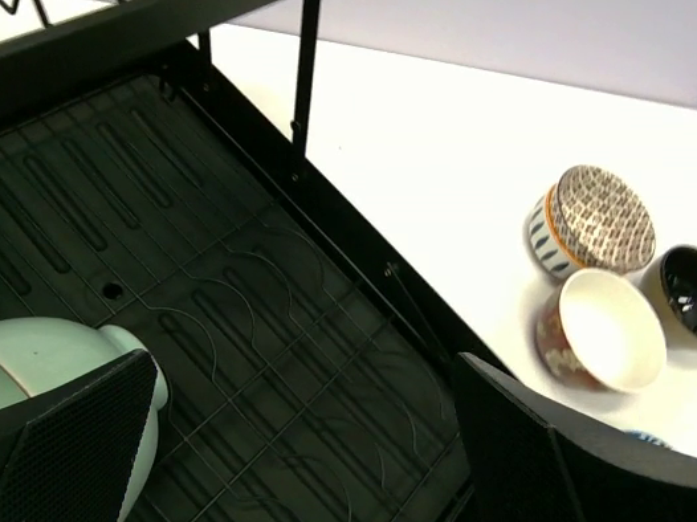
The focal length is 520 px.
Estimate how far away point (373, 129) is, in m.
0.539
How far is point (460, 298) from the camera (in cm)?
49.0
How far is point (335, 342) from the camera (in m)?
0.401
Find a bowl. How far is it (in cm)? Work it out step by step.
Position in the image: (598, 329)
Endpoints: (554, 291), (647, 384)
Span in pixels = sqrt((647 - 554)^2 + (384 - 291)^2) = 132 px
Real span ≈ 11.6 cm
Distance from the camera = focal length * real span / span in pixels = 520 * 11.6 / 132 = 45.7 cm
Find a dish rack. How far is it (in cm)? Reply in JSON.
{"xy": [92, 180], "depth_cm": 38.6}
